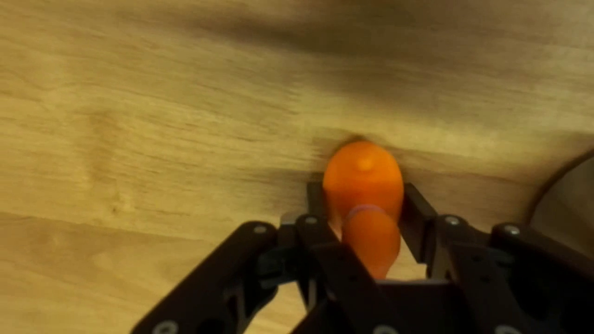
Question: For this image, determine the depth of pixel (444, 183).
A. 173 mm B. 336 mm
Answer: A. 173 mm

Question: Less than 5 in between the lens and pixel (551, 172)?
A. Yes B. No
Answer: B. No

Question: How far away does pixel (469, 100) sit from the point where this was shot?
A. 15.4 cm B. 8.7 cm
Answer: A. 15.4 cm

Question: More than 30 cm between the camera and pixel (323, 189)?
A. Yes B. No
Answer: B. No

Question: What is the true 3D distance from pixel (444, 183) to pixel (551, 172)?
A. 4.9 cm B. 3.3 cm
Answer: A. 4.9 cm

